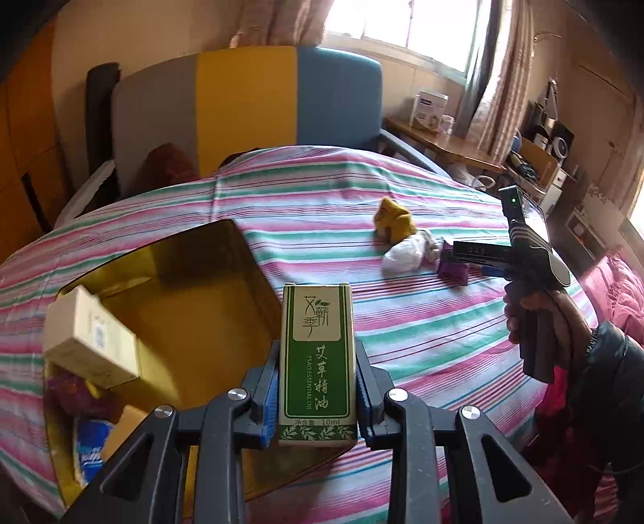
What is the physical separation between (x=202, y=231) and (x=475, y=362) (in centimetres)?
37.0

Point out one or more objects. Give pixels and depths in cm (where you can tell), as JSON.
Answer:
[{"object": "blue packet", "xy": [90, 449]}, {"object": "open gold storage box", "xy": [177, 298], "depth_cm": 26.4}, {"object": "cream carton", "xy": [86, 338]}, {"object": "green essential oil box", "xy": [316, 358], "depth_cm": 9.5}]

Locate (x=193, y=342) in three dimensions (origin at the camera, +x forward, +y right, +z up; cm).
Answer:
(23.2, -12.9, -6.3)

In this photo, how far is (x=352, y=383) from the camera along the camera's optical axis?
89 mm

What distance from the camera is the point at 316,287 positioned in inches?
4.42

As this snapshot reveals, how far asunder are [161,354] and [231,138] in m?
0.84

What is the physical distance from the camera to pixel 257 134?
791 mm

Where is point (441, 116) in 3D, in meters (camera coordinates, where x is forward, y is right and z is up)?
(0.933, 0.634, 0.837)

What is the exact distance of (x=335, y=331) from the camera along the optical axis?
10.2cm

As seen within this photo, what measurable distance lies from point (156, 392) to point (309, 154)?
1.641ft

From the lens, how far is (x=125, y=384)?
185 millimetres

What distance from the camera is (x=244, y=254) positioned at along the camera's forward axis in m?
0.27

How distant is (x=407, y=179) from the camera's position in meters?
0.52

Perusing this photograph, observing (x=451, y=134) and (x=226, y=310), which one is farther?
(x=451, y=134)

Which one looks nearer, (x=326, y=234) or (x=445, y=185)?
(x=326, y=234)

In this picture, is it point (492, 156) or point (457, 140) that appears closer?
point (457, 140)

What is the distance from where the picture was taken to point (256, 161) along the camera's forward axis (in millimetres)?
473

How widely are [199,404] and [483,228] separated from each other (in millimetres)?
612
